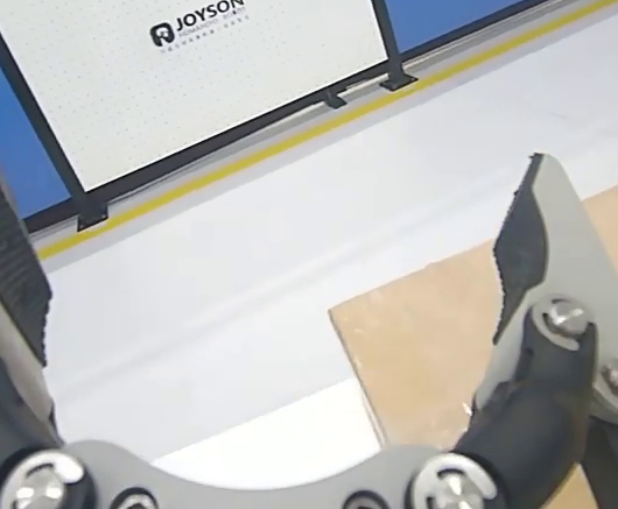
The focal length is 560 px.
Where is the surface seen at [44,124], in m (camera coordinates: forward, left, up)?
(2.041, 1.030, 0.492)

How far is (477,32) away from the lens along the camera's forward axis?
98.96 inches

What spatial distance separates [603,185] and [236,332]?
1.036 meters

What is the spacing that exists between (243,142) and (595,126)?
137.7cm

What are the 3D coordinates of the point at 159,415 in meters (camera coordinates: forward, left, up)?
(1.380, 0.352, -0.375)

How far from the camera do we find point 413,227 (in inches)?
65.19

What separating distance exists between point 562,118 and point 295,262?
993 millimetres

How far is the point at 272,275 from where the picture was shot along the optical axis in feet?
5.499

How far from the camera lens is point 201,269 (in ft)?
5.896

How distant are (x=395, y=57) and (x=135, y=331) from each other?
1605 millimetres

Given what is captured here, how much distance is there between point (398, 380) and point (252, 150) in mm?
2208

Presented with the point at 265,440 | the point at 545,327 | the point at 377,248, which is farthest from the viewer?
the point at 377,248

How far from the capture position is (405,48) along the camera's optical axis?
2418mm

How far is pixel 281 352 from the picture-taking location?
4.688ft

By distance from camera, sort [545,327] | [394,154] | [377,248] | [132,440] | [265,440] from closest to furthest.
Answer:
1. [545,327]
2. [265,440]
3. [132,440]
4. [377,248]
5. [394,154]

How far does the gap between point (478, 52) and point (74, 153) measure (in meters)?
1.823

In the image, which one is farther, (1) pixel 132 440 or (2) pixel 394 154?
(2) pixel 394 154

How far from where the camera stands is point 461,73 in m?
2.357

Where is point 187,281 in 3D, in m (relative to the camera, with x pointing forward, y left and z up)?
(1.769, 0.376, -0.085)

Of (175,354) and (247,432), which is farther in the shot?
(175,354)

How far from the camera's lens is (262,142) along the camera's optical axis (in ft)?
7.927

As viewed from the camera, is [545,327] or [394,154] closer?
[545,327]

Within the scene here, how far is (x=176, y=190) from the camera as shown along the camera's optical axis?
229.3cm
